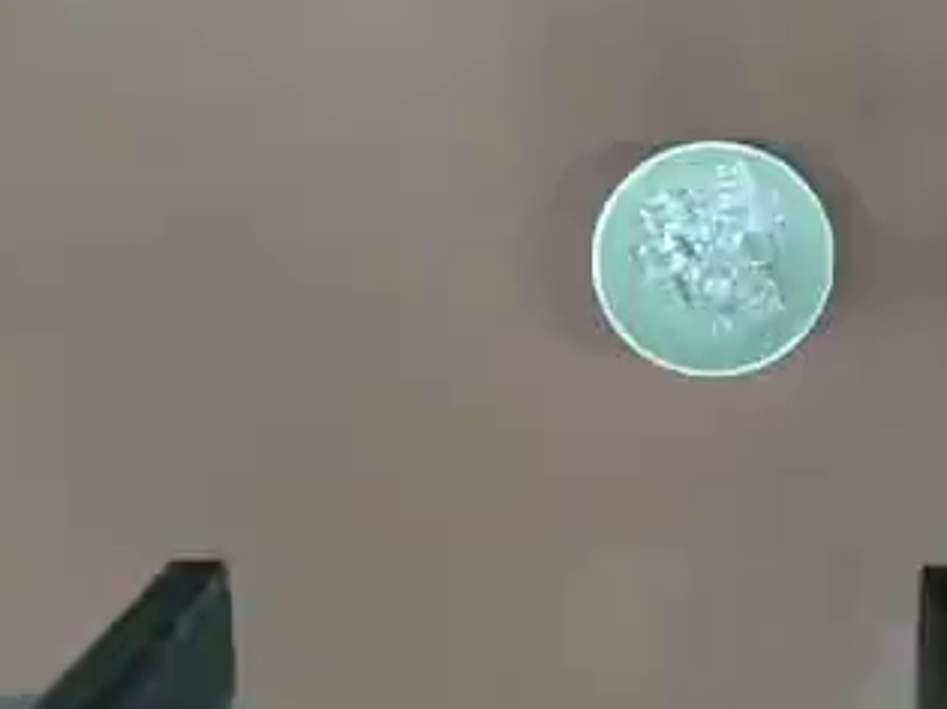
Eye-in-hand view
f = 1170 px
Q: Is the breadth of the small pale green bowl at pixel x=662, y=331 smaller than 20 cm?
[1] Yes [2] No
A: [1] Yes
